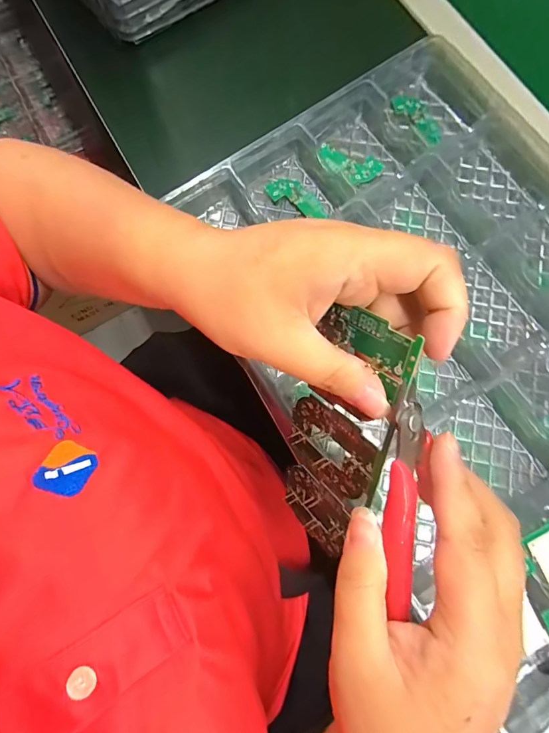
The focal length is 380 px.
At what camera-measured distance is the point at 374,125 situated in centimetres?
35.7

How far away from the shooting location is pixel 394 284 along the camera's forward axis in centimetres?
14.4

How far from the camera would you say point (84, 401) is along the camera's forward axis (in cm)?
22.1

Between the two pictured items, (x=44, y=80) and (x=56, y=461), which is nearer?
(x=56, y=461)

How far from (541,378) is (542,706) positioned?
22.7cm

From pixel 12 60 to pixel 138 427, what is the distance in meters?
0.809

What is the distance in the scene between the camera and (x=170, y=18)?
0.384 metres

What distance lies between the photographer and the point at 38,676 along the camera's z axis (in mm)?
153

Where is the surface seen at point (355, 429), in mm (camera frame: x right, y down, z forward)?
(40, 31, 189)

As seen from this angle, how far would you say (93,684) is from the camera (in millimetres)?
164

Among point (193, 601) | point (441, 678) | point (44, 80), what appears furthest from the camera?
point (44, 80)

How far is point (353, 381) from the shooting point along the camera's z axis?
0.517ft

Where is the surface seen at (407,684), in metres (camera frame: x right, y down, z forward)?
(0.048, 0.114, 0.142)

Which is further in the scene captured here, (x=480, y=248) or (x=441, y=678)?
(x=480, y=248)

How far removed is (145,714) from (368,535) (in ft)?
0.420

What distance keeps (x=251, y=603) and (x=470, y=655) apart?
15.3 centimetres

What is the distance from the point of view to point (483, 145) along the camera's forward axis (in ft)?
1.146

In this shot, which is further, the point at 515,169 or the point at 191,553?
the point at 515,169

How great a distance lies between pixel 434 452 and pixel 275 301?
9.4 centimetres

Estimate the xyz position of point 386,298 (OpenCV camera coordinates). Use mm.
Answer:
(47, -29, 160)

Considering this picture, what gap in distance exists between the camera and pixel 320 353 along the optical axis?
6.16 inches

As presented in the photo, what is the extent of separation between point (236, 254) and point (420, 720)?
181 mm

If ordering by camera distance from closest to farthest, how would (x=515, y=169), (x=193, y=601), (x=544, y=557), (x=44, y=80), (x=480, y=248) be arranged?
1. (x=193, y=601)
2. (x=544, y=557)
3. (x=480, y=248)
4. (x=515, y=169)
5. (x=44, y=80)
